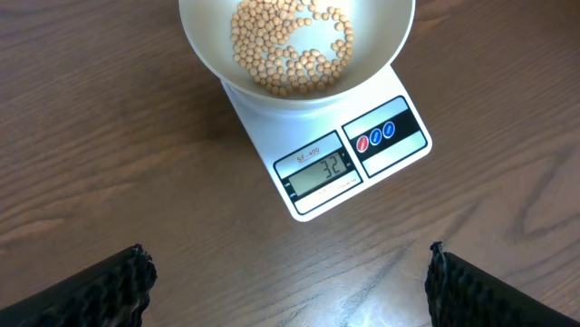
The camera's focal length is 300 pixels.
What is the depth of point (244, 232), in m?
0.281
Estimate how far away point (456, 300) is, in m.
0.083
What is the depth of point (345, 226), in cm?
28.2
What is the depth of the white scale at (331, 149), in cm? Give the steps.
True span ≈ 15.0 cm
Edges: (260, 155), (398, 81)
Apparent span = √((398 − 260)² + (155 − 81)²) = 157 px
Distance = focal length × true span / apparent span = 300 × 15.0 / 157 = 28.7 cm
